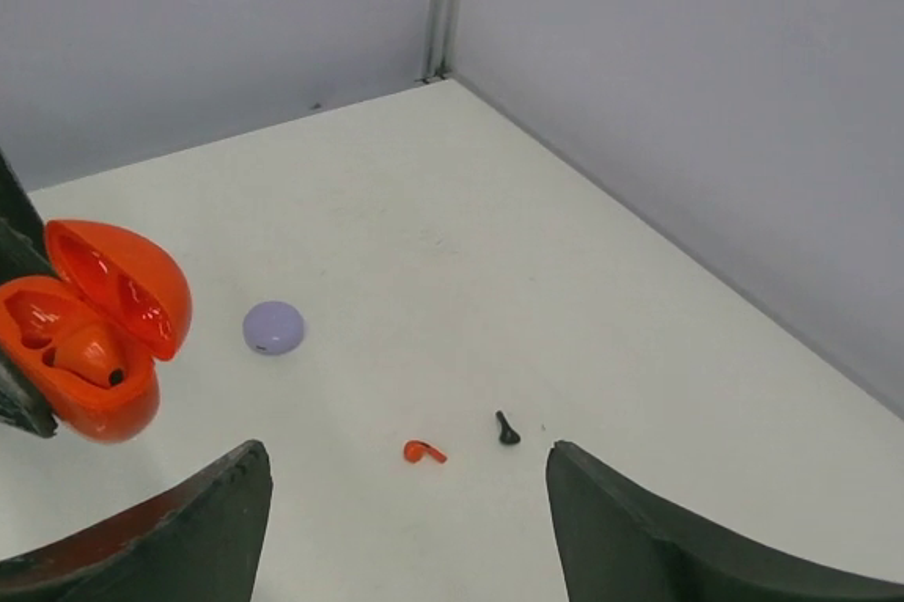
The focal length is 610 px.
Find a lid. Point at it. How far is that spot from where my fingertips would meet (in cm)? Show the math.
Where the fingertips would meet: at (409, 454), depth: about 14.9 cm
Lid: at (124, 274), depth: about 14.1 cm
Forward = object depth - fingertip depth = 14.1 - 14.9 = -0.8 cm
Right of the fingertips: about -6.6 cm
Down from the fingertips: about -4.2 cm
Distance = sqrt(forward^2 + right^2 + down^2) = sqrt((-0.8)^2 + (-6.6)^2 + (-4.2)^2) = 7.9 cm
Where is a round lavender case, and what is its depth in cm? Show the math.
Location: (272, 326)
Opposite edges: (242, 328), (304, 328)
Apparent span = 304 - 242 = 62 px
Actual span: about 5.0 cm
Depth = focal length * actual span / apparent span = 610 * 5.0 / 62 = 49.2 cm
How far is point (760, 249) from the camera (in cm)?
61.2
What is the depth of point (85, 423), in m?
0.147
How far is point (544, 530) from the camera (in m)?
0.441
